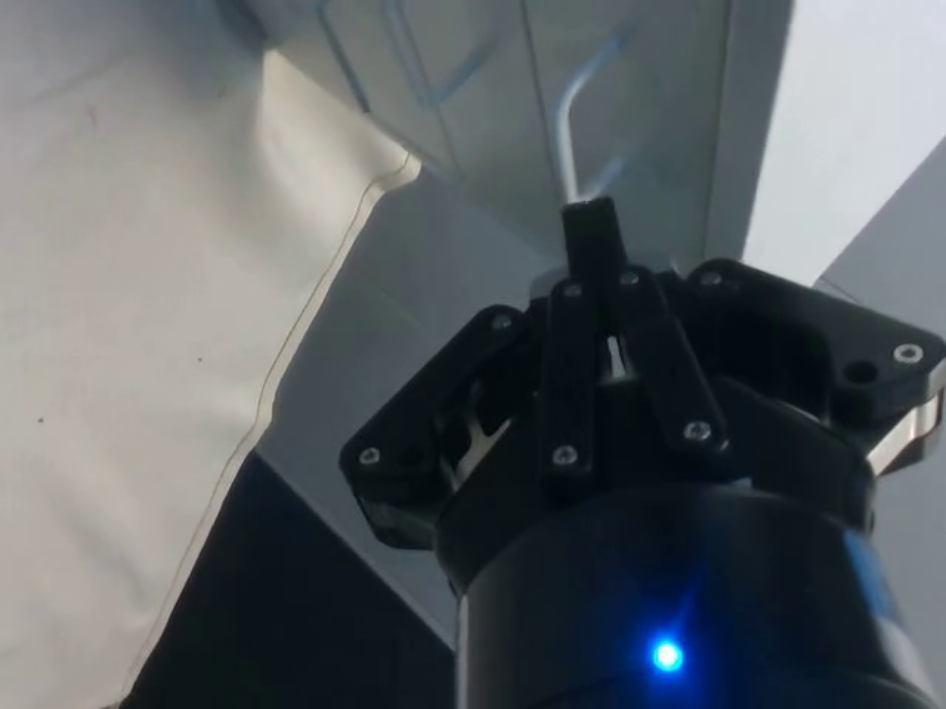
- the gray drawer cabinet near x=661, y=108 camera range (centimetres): 28
